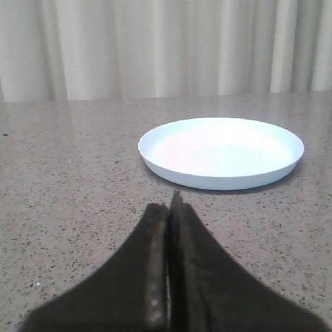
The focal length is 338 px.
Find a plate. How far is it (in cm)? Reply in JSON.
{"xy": [222, 153], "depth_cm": 41.3}
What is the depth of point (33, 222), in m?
0.287
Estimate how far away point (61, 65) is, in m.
0.679
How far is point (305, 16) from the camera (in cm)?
66.6
